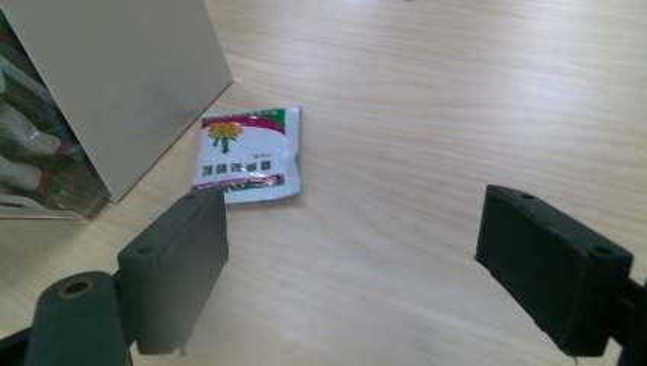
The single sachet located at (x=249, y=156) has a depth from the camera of 0.208 m.
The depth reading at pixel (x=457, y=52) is 0.257 m.
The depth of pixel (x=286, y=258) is 0.174 m.
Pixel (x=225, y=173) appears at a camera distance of 0.204 m.
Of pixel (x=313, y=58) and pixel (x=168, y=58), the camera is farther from pixel (x=313, y=58).
